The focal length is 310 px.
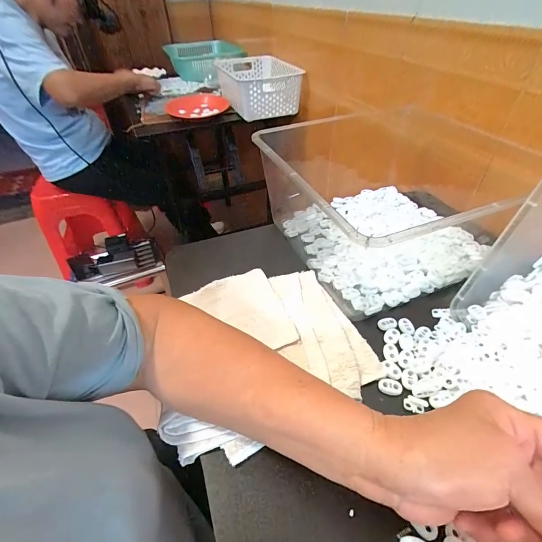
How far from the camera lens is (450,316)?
37.8 cm

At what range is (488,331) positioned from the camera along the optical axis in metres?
0.339

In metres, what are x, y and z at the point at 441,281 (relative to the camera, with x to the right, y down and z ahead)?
(0.219, 0.014, 0.402)

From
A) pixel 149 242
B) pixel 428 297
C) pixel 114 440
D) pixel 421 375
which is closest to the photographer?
pixel 114 440

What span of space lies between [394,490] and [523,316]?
0.253 metres

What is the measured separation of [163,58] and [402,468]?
1.493 meters

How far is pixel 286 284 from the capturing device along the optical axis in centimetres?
40.7

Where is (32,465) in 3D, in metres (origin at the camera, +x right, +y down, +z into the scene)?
(-0.136, 0.111, 0.178)

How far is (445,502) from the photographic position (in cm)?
17.7

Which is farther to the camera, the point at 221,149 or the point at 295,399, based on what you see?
the point at 221,149

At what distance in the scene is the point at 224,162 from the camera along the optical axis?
1097 millimetres

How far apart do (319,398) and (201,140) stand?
95.0 centimetres

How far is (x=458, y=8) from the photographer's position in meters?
0.967

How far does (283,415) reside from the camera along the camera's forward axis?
0.706ft

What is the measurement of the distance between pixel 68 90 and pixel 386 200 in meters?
0.932

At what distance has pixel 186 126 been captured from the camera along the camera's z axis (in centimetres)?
92.2

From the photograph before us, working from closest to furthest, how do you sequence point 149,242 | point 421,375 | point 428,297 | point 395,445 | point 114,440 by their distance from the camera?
point 395,445, point 114,440, point 421,375, point 428,297, point 149,242

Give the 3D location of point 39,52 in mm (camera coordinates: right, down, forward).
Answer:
(-558, -527, 753)

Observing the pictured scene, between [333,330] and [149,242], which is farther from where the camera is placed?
[149,242]

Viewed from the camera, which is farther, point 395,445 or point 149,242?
point 149,242

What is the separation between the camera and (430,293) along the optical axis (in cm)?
40.3

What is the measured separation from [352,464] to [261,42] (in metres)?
1.791

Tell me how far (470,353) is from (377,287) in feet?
0.400
